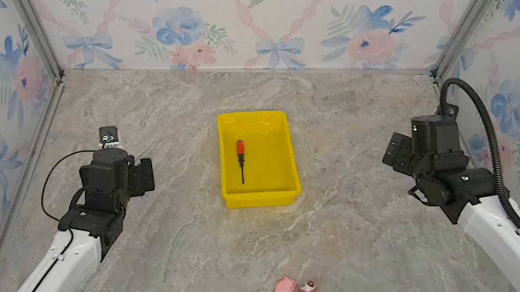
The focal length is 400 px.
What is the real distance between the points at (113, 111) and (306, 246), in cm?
62.8
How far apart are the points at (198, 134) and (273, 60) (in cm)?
34.6
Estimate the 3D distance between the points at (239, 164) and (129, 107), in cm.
36.4
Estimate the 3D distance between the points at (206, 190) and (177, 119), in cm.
23.6
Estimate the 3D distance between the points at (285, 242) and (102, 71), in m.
0.737
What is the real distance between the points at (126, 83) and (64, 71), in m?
0.225
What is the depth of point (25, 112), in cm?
109.3
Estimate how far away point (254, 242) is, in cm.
89.7
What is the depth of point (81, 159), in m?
1.038
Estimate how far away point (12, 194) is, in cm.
102.9
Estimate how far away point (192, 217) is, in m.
0.934
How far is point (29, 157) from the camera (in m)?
1.095
